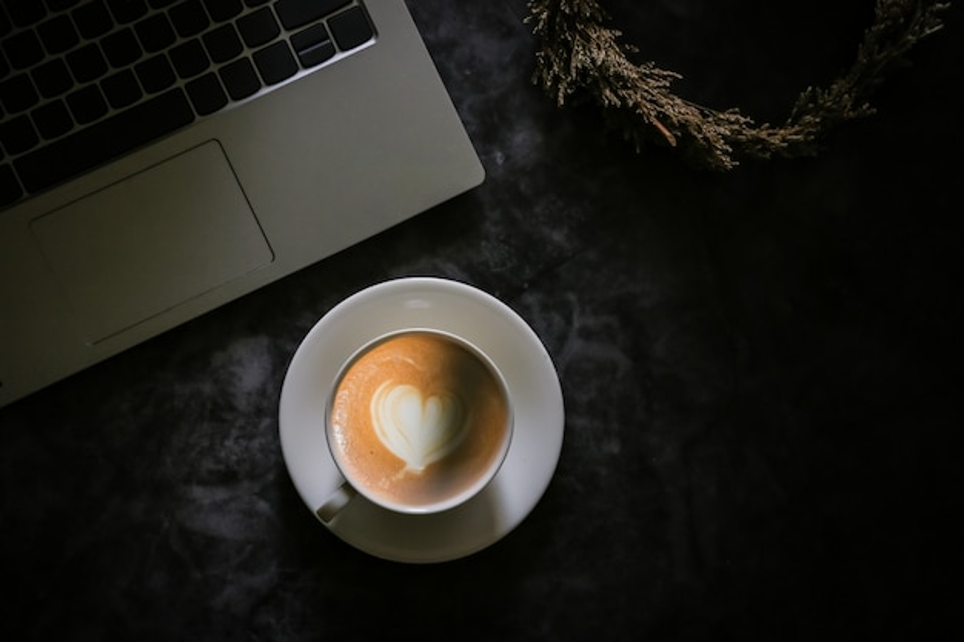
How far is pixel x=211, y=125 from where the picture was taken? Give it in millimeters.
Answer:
713
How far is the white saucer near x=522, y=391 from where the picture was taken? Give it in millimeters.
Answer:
751
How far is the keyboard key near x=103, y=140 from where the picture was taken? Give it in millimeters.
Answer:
704
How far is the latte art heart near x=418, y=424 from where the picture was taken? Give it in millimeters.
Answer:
723
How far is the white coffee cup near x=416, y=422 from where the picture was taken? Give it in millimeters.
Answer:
722
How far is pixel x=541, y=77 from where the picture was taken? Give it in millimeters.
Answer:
782
